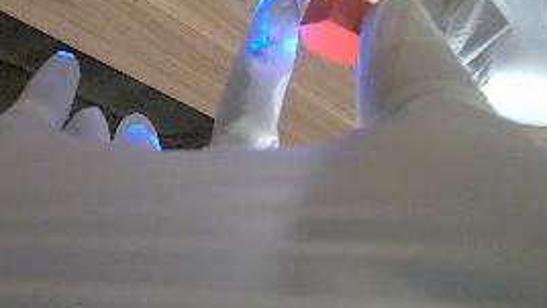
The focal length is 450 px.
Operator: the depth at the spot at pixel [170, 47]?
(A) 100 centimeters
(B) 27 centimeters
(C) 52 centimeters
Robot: (C) 52 centimeters
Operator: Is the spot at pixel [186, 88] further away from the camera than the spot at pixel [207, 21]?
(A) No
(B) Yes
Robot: (B) Yes
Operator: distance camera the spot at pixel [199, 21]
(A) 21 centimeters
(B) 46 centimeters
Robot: (B) 46 centimeters
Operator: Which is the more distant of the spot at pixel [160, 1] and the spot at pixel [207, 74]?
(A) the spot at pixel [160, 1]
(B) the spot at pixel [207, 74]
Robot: (B) the spot at pixel [207, 74]
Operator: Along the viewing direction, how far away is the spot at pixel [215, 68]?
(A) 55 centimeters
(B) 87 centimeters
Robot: (A) 55 centimeters
